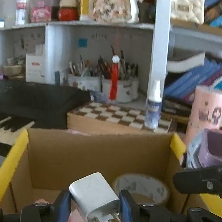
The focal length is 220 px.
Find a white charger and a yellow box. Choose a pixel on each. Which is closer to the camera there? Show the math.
White charger: pixel (94, 199), depth ≈ 13.6 cm
Yellow box: pixel (2, 179), depth ≈ 21.9 cm
Comparison: 13.6 < 21.9
Answer: white charger
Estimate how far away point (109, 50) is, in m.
0.889
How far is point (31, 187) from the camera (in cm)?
36.6
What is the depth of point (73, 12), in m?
0.655
